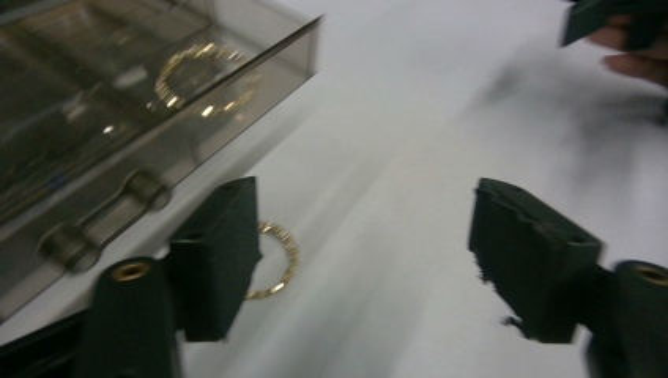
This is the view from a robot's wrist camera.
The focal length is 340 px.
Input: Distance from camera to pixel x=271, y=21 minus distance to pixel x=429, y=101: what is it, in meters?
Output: -0.121
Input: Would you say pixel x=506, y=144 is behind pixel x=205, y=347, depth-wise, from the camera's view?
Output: Yes.
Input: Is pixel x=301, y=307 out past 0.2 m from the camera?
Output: No.
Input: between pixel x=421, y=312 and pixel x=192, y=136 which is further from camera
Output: pixel x=421, y=312
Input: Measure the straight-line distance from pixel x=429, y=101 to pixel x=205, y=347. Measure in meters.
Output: 0.233
